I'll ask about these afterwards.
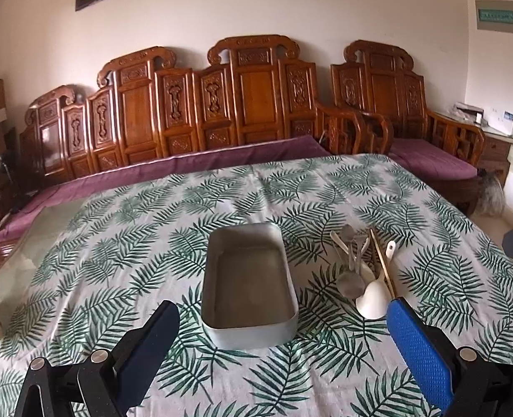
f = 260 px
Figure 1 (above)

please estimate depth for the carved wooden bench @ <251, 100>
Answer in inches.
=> 52.5 inches.
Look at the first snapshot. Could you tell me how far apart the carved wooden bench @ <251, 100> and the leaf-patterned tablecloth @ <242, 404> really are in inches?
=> 54.2 inches.
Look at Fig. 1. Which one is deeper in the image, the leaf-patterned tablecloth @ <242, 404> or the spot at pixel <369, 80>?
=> The spot at pixel <369, 80>.
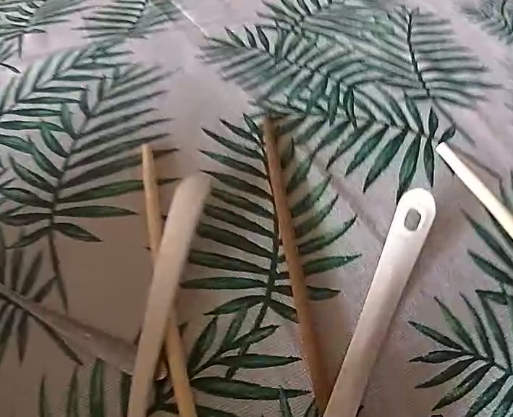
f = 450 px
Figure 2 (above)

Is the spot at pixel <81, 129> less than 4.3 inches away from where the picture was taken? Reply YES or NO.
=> NO.
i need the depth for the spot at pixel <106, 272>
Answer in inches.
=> 6.6 inches.
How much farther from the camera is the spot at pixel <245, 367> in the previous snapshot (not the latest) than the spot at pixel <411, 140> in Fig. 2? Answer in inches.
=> 2.4 inches.
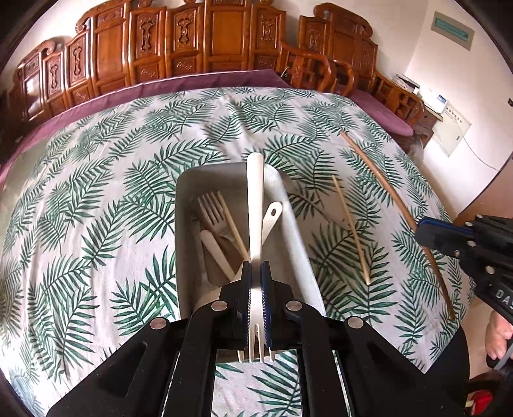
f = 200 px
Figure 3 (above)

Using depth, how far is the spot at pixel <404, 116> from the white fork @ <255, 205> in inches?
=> 57.4 inches.
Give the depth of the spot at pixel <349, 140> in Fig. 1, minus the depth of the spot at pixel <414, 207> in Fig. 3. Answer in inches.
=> 26.9 inches.
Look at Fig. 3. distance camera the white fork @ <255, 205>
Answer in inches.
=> 5.1 inches.
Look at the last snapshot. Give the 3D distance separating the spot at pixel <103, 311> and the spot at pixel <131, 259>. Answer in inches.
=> 3.0 inches.
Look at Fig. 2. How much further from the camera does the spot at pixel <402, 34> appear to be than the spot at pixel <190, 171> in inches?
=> 3.0 inches.
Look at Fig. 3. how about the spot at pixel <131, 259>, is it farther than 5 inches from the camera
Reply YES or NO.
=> YES.
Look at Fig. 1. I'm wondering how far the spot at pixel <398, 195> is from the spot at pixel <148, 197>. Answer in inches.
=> 27.0 inches.
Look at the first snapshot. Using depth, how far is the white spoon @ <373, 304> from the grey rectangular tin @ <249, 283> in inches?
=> 7.6 inches.
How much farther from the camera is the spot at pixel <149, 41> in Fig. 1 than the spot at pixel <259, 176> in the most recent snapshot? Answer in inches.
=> 40.8 inches.
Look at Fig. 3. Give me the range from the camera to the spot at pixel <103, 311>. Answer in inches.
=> 6.3 inches.
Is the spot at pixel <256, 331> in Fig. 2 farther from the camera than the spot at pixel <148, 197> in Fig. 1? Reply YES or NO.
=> NO.
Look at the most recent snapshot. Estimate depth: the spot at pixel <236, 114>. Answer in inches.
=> 15.4 inches.
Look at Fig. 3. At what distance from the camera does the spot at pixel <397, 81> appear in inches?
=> 41.5 inches.
